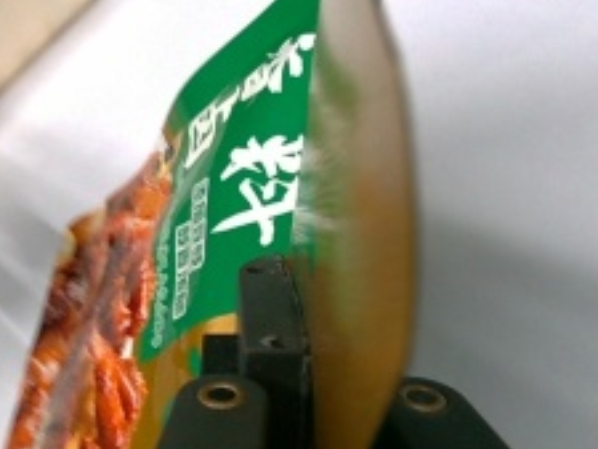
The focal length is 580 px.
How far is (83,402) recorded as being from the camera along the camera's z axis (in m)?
0.174

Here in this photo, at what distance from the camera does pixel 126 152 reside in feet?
0.867

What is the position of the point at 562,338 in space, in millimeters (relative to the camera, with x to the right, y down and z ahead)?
(67, 30, 157)

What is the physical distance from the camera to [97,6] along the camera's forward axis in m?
0.372

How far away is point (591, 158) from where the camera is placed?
0.605 ft

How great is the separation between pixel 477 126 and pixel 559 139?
0.026 metres

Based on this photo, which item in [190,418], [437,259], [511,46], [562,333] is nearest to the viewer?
[190,418]

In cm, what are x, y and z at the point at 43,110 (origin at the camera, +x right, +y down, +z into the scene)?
(-14.4, -6.5, 31.4)

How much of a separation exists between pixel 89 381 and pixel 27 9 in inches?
10.50

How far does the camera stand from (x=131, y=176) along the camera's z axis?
242 mm

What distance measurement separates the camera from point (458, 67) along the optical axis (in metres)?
0.226

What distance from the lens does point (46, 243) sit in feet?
0.801

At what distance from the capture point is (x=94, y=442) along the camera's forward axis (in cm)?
16.3

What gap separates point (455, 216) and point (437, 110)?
48mm

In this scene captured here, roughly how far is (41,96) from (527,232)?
0.273m

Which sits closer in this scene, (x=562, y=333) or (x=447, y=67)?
(x=562, y=333)

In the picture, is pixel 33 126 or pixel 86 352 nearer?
pixel 86 352
